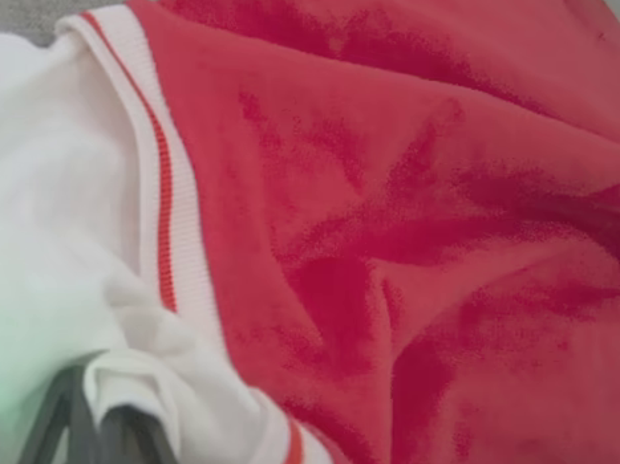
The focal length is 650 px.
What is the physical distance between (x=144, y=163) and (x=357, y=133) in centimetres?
6.1

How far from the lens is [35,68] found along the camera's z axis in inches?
5.14

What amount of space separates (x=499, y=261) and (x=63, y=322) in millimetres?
137

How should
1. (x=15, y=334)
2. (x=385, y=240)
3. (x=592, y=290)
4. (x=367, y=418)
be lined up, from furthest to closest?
1. (x=592, y=290)
2. (x=385, y=240)
3. (x=367, y=418)
4. (x=15, y=334)

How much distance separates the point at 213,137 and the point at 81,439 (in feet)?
0.30

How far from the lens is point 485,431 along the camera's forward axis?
6.84 inches

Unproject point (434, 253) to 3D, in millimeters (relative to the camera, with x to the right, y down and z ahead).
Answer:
(32, 6, 191)

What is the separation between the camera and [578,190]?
8.76 inches

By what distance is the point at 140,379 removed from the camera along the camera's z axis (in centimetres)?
9.3

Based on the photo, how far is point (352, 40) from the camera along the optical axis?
0.668ft

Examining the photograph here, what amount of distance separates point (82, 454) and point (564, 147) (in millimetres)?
178

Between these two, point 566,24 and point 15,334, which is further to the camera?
point 566,24

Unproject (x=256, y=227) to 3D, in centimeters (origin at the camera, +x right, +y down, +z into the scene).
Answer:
(-1.2, -0.1, 15.1)

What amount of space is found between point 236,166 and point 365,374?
0.05 metres

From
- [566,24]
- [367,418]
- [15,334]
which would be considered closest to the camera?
[15,334]

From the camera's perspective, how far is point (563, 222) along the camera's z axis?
0.23 m

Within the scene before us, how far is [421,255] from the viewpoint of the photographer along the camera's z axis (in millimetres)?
188

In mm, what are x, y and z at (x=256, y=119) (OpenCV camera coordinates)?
(-13, -27, 163)

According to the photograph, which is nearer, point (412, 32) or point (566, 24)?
point (412, 32)

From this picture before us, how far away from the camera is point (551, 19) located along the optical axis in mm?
350

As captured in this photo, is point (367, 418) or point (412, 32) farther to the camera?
point (412, 32)

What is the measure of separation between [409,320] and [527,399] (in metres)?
0.05

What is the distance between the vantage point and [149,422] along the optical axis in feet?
0.28
